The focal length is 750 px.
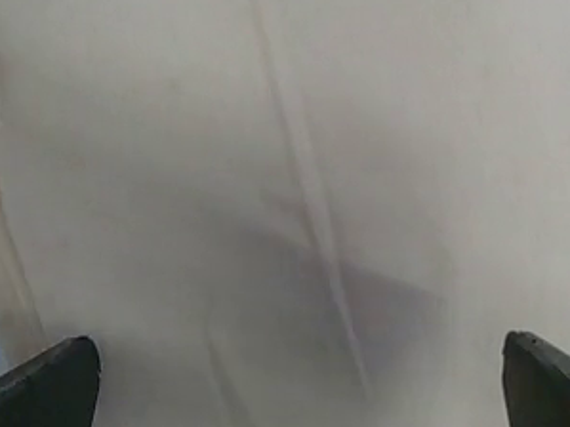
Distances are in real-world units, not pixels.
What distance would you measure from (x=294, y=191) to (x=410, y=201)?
27 mm

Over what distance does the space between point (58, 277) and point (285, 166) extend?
0.05m

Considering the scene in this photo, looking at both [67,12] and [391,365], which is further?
[391,365]

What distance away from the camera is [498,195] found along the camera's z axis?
16.9cm

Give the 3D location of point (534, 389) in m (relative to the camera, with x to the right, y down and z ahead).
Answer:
(0.043, 0.030, 0.123)

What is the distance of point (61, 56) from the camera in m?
0.15

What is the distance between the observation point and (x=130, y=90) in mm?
151

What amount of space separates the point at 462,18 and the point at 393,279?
0.06 meters

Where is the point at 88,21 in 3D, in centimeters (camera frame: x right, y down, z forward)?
(-3.8, -3.7, 14.8)

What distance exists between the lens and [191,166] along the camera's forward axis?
155 millimetres

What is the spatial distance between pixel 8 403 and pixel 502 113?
11.7 centimetres

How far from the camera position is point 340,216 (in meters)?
0.16

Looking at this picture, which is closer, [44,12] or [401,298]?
[44,12]

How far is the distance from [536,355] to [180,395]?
0.08m

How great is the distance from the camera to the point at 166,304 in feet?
0.52

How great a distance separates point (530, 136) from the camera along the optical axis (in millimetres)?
169

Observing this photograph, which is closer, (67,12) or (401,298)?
(67,12)

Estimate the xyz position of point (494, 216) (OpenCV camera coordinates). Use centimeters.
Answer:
(4.9, 0.1, 17.0)

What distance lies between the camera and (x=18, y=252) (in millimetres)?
151

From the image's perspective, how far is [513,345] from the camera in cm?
13.7
